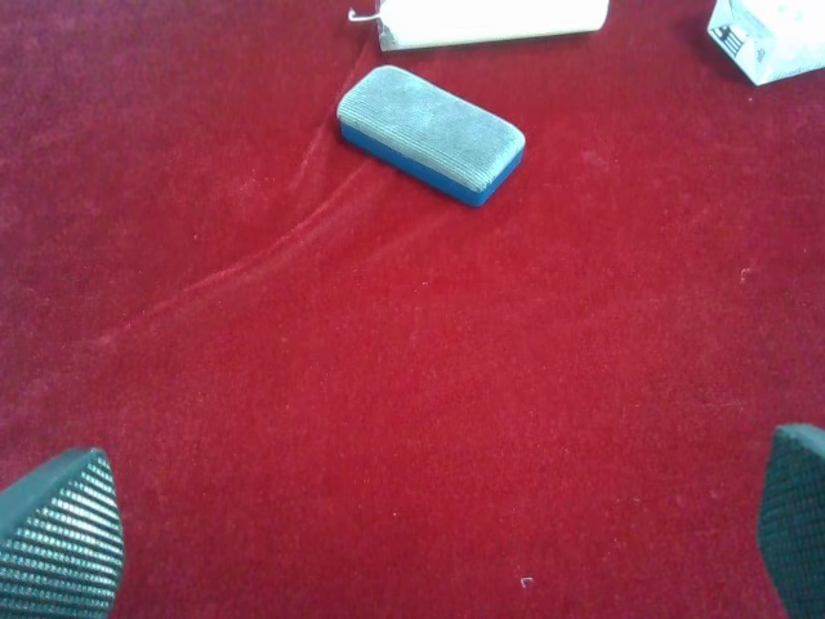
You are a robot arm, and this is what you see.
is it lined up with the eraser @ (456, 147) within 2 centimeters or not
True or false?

False

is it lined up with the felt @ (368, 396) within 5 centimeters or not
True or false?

False

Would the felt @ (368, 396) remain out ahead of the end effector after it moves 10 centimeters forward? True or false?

True

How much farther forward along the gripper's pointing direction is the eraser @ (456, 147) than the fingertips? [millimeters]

Ignoring sideways offset, the eraser @ (456, 147) is ahead of the fingertips along the gripper's pointing direction by 369 millimeters.

